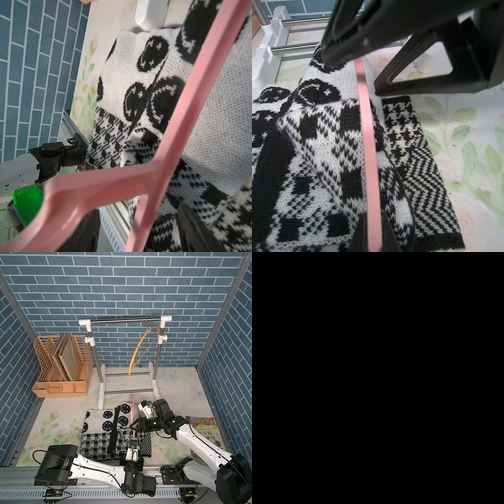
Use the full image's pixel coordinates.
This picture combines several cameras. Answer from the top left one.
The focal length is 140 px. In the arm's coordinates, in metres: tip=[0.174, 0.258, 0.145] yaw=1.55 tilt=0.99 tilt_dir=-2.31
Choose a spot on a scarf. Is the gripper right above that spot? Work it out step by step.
Scarf: pixel (226, 105)
Going straight down, the gripper lands at: (139, 210)
Error right in the image ≈ 0.038 m
Error up in the image ≈ 0.073 m
Image right, in the arm's axes = (cos(yaw), sin(yaw)) = (cos(1.55), sin(1.55)) = (0.021, 1.000)
Image up, in the arm's axes = (-sin(yaw), cos(yaw)) = (-1.000, 0.021)
Move = error right · image right + error up · image up = 0.038 · (0.021, 1.000) + 0.073 · (-1.000, 0.021) = (-0.072, 0.040) m
New position = tip + move = (0.174, 0.258) + (-0.072, 0.040) = (0.102, 0.298) m
Length of the move = √((-0.072)² + 0.040²) = 0.082 m
Lined up (within 0.02 m)? 0.082 ≥ 0.02, so no
